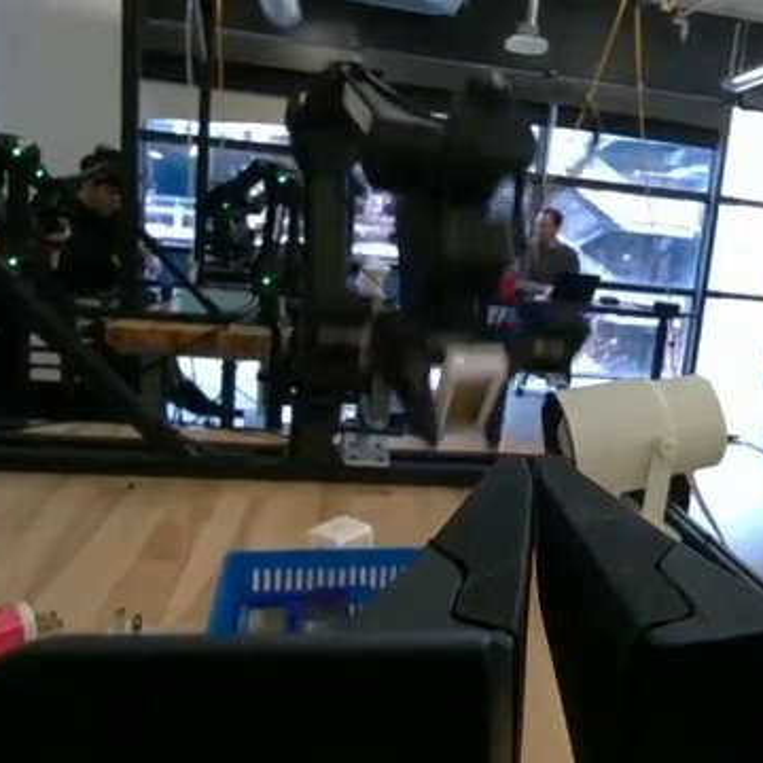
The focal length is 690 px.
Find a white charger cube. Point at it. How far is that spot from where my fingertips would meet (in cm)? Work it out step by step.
Where the fingertips would meet: at (543, 492), depth ≈ 10.9 cm
White charger cube: at (338, 530), depth ≈ 56.9 cm
Forward = object depth − fingertip depth = 56.9 − 10.9 = 46.0 cm
Right of the fingertips ≈ -12.5 cm
Down from the fingertips ≈ 11.0 cm
Total distance = √(forward² + right² + down²) = √(46.0² + (-12.5)² + 11.0²) = 48.9 cm
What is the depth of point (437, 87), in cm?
400.0
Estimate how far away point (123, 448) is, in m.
0.74
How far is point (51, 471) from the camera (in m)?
0.71
